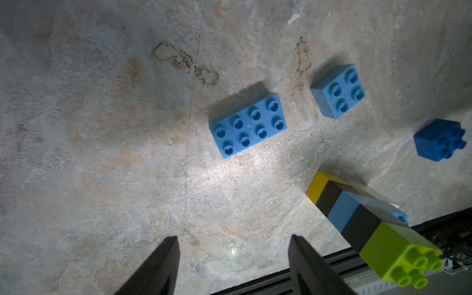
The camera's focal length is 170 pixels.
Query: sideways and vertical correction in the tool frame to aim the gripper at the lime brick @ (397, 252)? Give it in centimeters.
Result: Shift 11.4 cm right and 2.3 cm down.
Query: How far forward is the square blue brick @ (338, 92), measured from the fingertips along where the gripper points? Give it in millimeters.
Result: Looks like 85 mm.
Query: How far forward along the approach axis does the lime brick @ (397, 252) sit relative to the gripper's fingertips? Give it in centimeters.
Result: About 1.0 cm along the axis.
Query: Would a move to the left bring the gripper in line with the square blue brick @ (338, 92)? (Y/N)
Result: N.
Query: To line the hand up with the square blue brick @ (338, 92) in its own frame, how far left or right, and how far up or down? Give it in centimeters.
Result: Move 9.0 cm right and 6.5 cm up.
